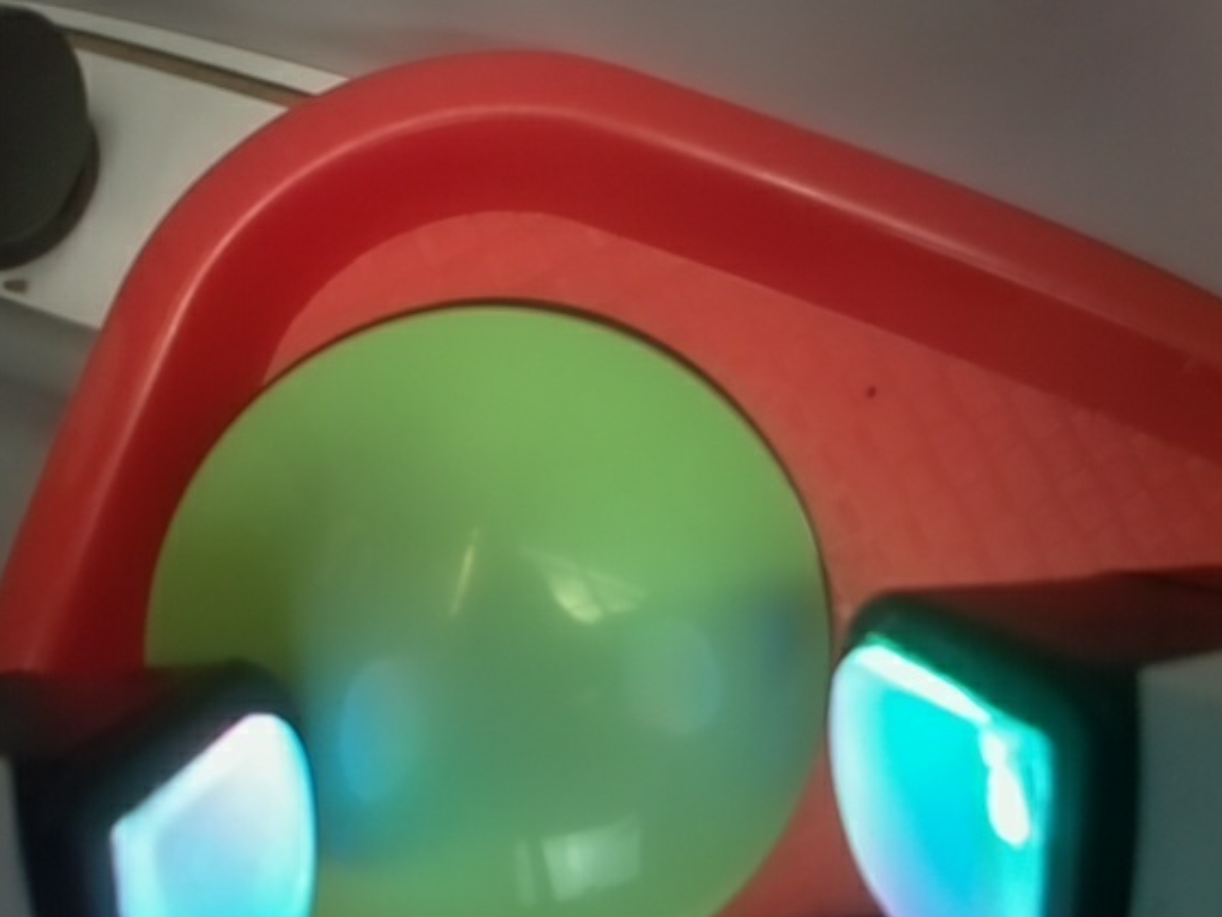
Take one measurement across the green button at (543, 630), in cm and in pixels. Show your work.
Physical size ~ 6.9 cm
Edge pixels: (149, 628), (826, 633)
Size in the image = sqrt((826 - 149)**2 + (633 - 628)**2) = 677 px
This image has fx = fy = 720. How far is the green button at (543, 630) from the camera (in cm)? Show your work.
Depth = focal length * physical size / size in the image = 720 * 6.9 / 677 = 7.3 cm
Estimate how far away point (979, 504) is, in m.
0.11
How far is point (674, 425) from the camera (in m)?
0.07
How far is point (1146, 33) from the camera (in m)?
0.11
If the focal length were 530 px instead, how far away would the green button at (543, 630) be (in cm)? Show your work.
Depth = focal length * physical size / size in the image = 530 * 6.9 / 677 = 5.4 cm
